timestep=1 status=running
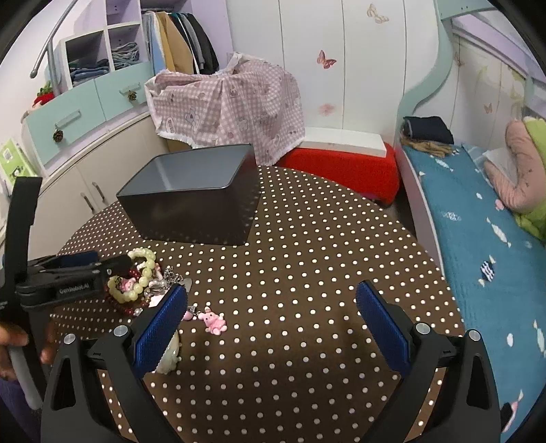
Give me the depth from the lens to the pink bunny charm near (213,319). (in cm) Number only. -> 15
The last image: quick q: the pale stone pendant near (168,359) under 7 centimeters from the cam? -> No
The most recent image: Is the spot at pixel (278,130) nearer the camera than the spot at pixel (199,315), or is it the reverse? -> spot at pixel (199,315)
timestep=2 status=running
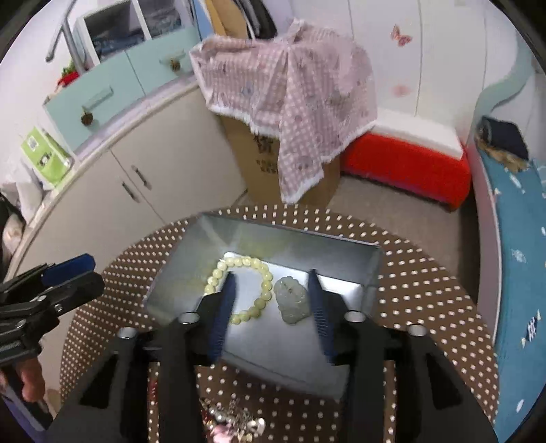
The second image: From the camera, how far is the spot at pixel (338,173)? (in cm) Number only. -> 119
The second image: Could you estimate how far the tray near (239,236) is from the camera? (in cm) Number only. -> 17
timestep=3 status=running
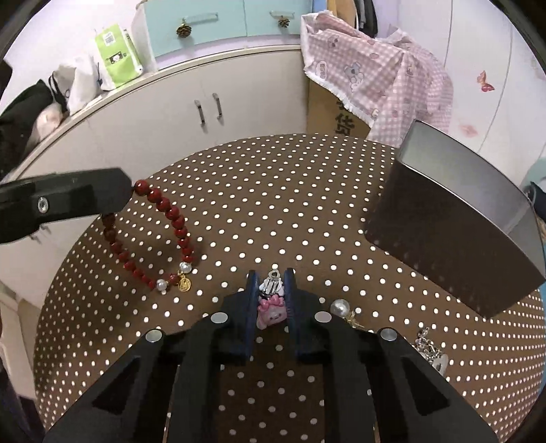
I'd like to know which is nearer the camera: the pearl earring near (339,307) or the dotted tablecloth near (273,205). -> pearl earring
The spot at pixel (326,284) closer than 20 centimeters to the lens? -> Yes
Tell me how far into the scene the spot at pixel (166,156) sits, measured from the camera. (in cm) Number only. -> 64
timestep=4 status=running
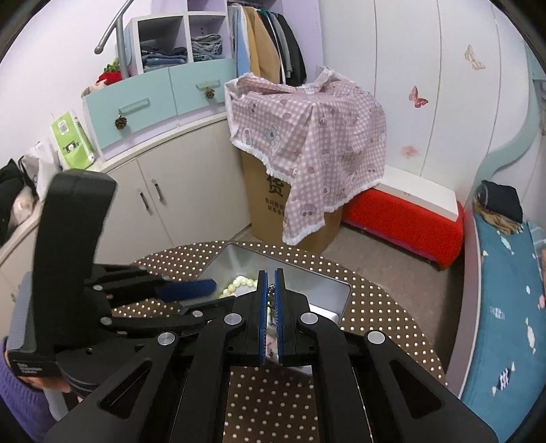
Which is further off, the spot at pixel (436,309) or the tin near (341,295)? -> spot at pixel (436,309)
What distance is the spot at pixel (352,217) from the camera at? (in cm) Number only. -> 125
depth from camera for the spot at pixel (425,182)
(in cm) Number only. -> 105
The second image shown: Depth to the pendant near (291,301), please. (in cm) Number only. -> 17
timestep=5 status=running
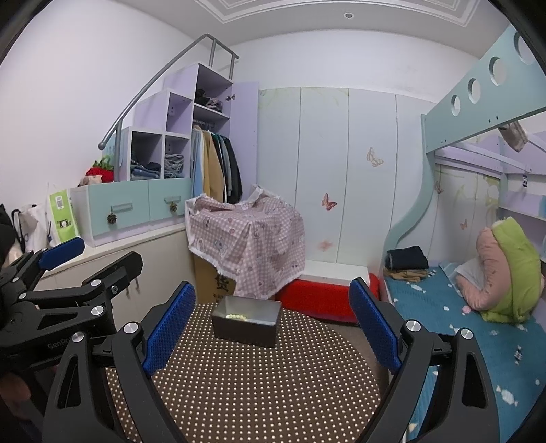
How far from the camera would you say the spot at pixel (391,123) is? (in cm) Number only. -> 135
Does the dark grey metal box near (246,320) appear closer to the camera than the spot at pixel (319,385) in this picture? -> No
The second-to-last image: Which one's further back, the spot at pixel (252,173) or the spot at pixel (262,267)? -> spot at pixel (252,173)
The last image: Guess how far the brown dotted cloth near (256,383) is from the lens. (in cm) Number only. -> 30
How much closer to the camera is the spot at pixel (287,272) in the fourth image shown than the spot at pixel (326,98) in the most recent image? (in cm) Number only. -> 128
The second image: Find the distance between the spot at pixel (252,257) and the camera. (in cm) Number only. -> 20
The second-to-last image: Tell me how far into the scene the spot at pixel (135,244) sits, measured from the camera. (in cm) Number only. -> 75
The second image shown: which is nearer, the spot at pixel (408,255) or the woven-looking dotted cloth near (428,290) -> woven-looking dotted cloth near (428,290)
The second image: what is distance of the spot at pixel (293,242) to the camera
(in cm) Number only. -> 15
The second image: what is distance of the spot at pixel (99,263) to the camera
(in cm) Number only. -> 60
